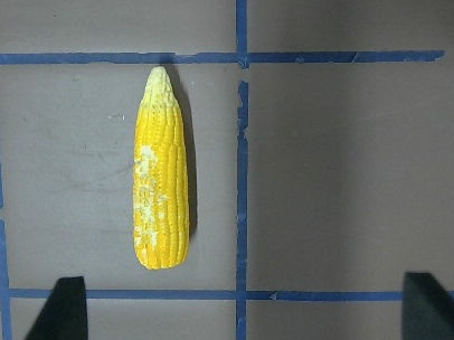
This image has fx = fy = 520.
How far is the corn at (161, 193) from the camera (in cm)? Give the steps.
Actual size ≈ 18.0 cm
Opposite edges: (161, 67), (161, 267)
Size in pixels = 267 − 67 = 200 px
Depth = focal length × actual size / size in pixels = 520 × 18.0 / 200 = 46.8 cm
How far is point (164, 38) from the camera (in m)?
0.478
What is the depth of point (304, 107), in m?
0.485
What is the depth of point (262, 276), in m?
0.516
